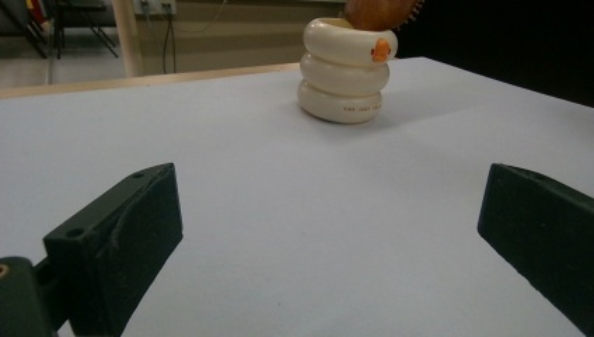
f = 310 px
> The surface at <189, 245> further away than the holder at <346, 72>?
No.
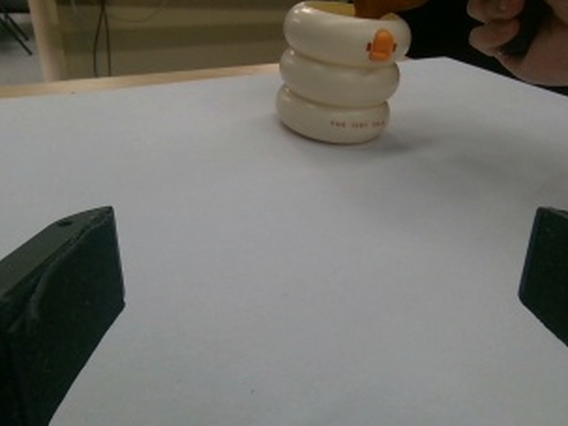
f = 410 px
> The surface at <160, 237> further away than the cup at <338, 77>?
No.
